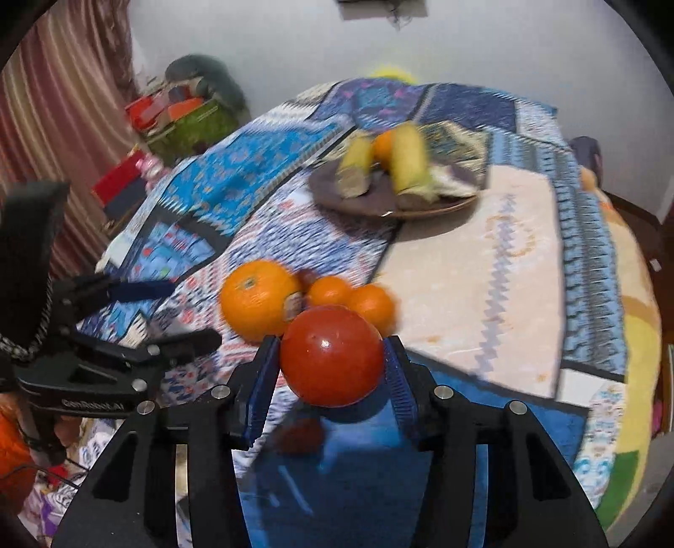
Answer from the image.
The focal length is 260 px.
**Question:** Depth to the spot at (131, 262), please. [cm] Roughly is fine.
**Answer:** approximately 31 centimeters

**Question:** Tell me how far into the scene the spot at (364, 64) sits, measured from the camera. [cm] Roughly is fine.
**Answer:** approximately 96 centimeters

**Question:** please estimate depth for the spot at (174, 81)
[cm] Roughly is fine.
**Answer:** approximately 107 centimeters

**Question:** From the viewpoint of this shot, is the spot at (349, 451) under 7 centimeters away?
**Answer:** nope

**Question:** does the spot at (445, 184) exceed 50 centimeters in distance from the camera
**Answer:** nope

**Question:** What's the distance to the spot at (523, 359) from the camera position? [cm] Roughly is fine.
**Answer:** approximately 14 centimeters

